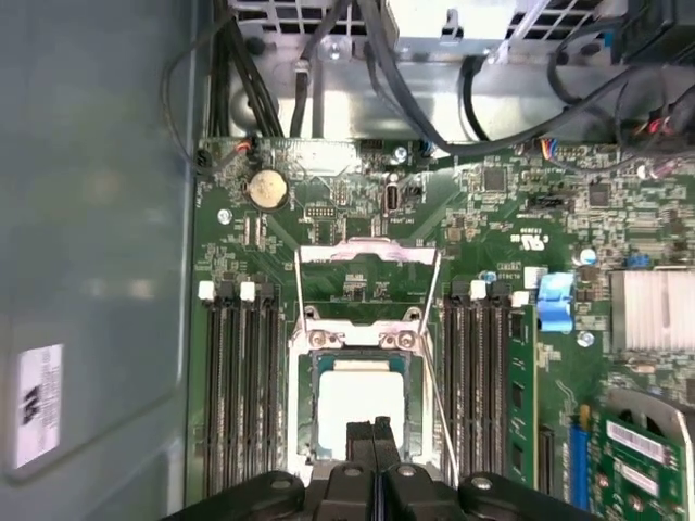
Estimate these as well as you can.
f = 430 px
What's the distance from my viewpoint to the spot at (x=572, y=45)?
24.9 cm

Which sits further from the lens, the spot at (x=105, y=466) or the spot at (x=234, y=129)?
The spot at (x=234, y=129)

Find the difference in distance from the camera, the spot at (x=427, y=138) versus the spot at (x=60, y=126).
8.1 cm

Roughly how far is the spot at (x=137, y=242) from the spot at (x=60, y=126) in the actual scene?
5.8 cm

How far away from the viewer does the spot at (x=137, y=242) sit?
17.4 cm

